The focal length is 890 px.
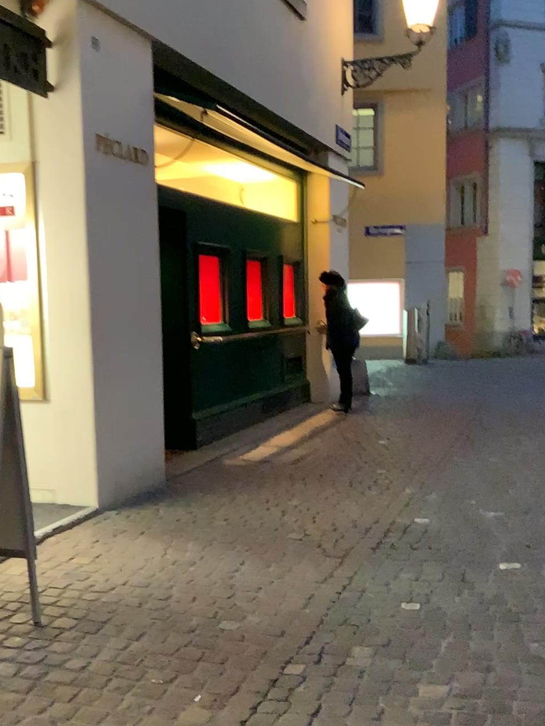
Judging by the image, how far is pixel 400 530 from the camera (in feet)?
15.9

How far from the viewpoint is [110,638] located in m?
3.40

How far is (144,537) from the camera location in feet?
15.5

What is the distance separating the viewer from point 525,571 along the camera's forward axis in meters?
4.04

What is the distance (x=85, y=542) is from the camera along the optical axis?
181 inches

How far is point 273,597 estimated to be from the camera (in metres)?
3.89

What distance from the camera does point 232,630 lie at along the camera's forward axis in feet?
11.5

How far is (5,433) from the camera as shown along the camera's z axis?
137 inches

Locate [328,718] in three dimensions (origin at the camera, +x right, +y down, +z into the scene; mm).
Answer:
(174, 1106, 2747)

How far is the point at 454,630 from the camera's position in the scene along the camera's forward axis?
3.40m
